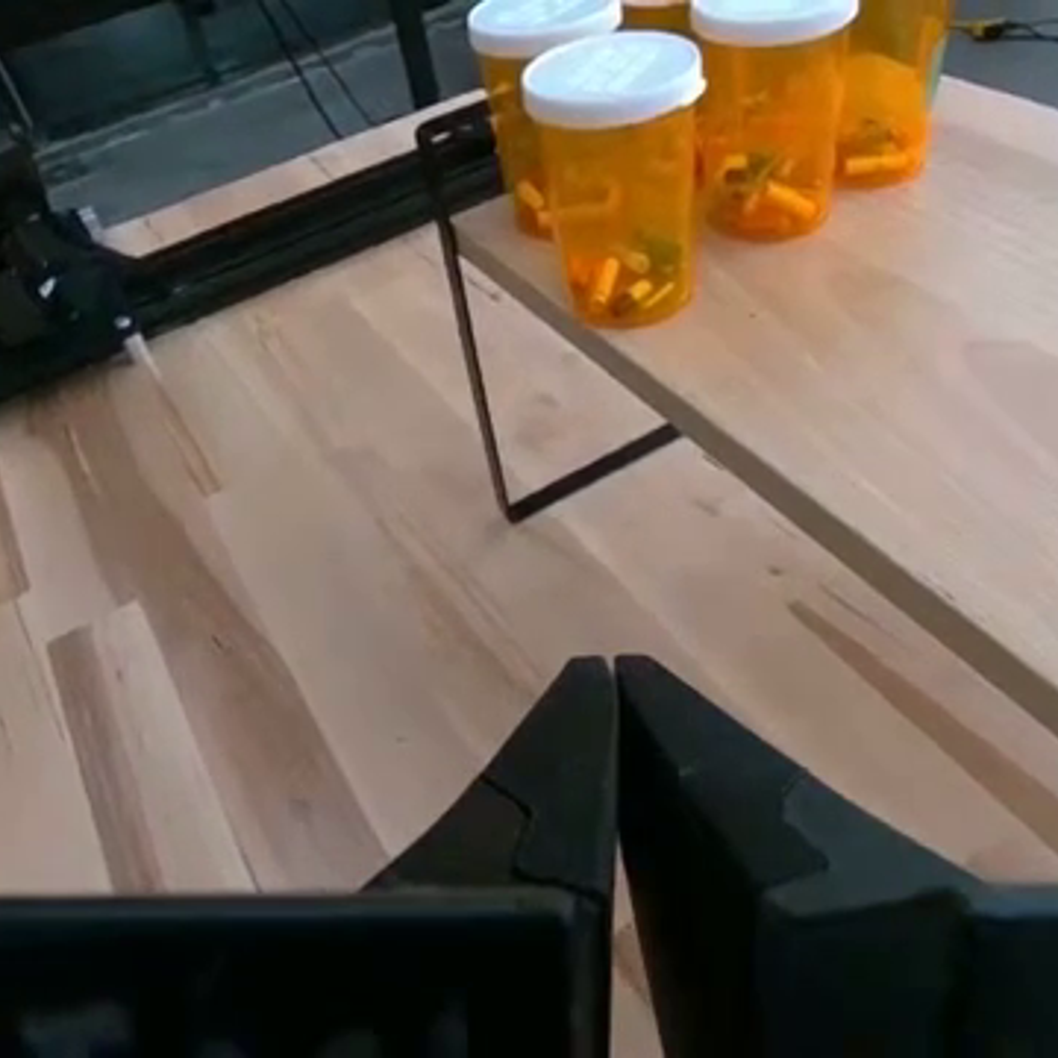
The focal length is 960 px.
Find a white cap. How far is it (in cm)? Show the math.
Position in the image: (609, 83)
Opposite edges: (524, 80), (703, 80)
Span in pixels = 703 − 524 = 179 px
True span ≈ 4.4 cm
Depth = focal length × true span / span in pixels = 960 × 4.4 / 179 = 23.6 cm
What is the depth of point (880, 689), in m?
0.345
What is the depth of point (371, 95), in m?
2.982
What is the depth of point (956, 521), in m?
0.202
